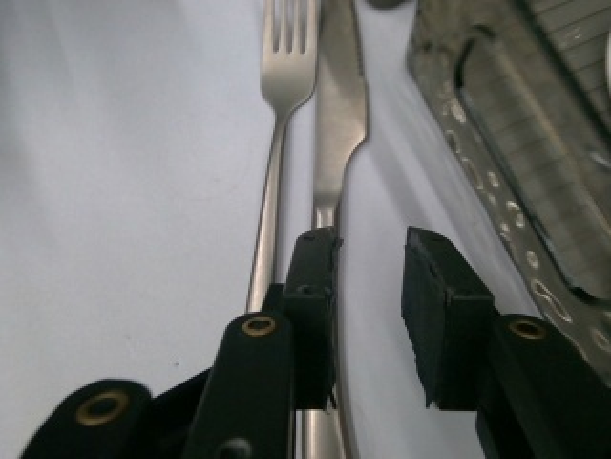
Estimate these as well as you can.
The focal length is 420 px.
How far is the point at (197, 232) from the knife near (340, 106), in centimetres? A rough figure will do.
Roughly 8 cm in a straight line.
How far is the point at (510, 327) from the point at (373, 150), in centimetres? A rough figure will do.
Roughly 11 cm in a straight line.
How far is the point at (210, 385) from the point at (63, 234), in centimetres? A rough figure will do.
Roughly 14 cm in a straight line.
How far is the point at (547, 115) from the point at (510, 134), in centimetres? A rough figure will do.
Roughly 2 cm in a straight line.
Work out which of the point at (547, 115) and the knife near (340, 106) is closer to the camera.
The point at (547, 115) is closer.
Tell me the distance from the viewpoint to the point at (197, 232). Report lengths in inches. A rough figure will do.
I'd say 7 in.
